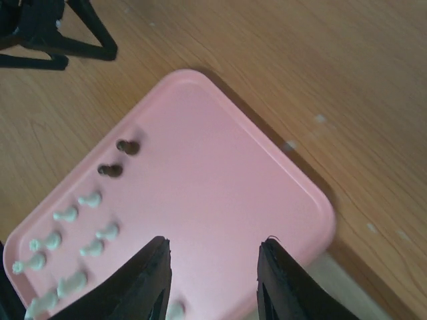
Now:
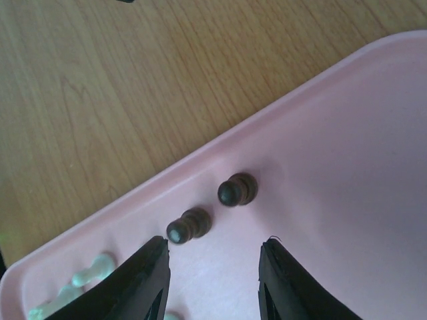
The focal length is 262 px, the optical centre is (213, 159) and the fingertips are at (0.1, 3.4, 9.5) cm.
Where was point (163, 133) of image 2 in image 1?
[92, 135]
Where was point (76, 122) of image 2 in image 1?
[43, 142]
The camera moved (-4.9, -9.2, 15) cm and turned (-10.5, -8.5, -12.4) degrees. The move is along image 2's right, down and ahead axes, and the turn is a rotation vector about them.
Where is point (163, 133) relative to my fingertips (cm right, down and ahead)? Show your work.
Same point in image 1: (92, 135)
Lens distortion: small
Corrected for the turn = (92, 135) rotated by (10.5, 8.5, 12.4) degrees = (145, 67)
Parallax in y = 67 − 133 = -66 px
Pixels from centre = 67 − 159 = -92 px
Depth = (focal length × move down − pixels from centre × move ahead) ÷ parallax = (262 × (-9.2) − (-92) × 15) ÷ (-66) = (-2410.4 − (-1380)) ÷ (-66) = -1030.4 ÷ (-66) = 15.6 cm
Right of the camera = (x − centre x) × depth ÷ focal length = (163 − 213) × 15.6 ÷ 262 = -3.0 cm
Down from the camera = (y − centre y) × depth ÷ focal length = (133 − 159) × 15.6 ÷ 262 = -1.5 cm
Offset = (right, down, depth) − fingertips = (-3.0, -1.5, 15.6) − (0.1, 3.4, 9.5) = (-3.1, -4.9, 6.1) cm
If I closed now, would that point be between the fingertips? no
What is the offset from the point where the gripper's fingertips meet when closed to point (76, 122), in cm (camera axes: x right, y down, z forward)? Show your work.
Same point in image 1: (43, 142)
Lens distortion: small
Corrected for the turn = (43, 142) rotated by (10.5, 8.5, 12.4) degrees = (100, 65)
Parallax in y = 65 − 122 = -57 px
Pixels from centre = 65 − 159 = -94 px
Depth = (focal length × move down − pixels from centre × move ahead) ÷ parallax = (262 × (-9.2) − (-94) × 15) ÷ (-57) = (-2410.4 − (-1410)) ÷ (-57) = -1000.4 ÷ (-57) = 17.6 cm
Right of the camera ≈ -9.4 cm
Down from the camera ≈ -2.5 cm
Offset = (right, down, depth) − fingertips = (-9.4, -2.5, 17.6) − (0.1, 3.4, 9.5) = (-9.5, -5.9, 8.1) cm
If I closed now, would that point be between the fingertips? no
